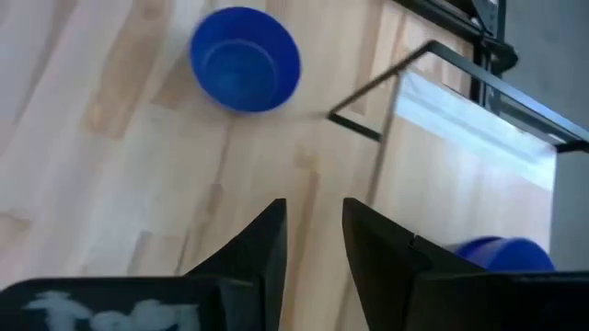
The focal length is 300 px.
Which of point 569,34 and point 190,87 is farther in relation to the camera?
point 569,34

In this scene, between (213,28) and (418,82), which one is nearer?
(418,82)

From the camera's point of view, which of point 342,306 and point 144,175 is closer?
point 144,175

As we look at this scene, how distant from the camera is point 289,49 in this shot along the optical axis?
1.127 ft

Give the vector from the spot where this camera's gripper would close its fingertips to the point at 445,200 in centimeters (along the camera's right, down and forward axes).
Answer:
(11.8, 1.1, 13.8)

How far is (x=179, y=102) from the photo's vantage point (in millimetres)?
328

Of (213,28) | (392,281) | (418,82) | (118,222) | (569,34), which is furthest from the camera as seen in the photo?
(569,34)

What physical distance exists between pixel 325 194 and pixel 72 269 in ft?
0.90

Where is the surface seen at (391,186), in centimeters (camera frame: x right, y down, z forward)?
(7.8, 1.6, 23.3)

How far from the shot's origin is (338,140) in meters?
0.39

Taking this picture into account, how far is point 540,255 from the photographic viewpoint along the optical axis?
0.19 m

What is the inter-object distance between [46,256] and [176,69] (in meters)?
0.22

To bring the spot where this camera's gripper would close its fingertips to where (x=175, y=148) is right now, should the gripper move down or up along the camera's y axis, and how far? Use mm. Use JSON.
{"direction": "up", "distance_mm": 37}

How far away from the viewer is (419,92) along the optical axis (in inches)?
10.00

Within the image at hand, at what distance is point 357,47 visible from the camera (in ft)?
1.39

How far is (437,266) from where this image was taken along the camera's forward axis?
0.06m

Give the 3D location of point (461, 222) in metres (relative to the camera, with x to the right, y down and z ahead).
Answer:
(0.143, 0.048, 0.249)

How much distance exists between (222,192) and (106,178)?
11.5 centimetres

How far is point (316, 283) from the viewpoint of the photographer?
13.94 inches

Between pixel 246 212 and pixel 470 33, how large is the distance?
476 millimetres

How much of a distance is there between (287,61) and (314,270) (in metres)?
0.25

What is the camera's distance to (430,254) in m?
0.07

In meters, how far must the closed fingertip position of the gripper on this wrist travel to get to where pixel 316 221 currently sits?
0.26

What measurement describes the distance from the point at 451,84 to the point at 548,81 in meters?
2.02

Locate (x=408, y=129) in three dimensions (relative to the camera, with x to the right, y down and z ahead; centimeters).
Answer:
(9.6, -3.0, 24.5)

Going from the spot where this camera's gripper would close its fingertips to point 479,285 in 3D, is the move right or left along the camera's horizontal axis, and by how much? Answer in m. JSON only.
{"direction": "right", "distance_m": 0.017}

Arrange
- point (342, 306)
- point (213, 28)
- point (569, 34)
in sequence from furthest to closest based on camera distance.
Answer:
point (569, 34)
point (342, 306)
point (213, 28)
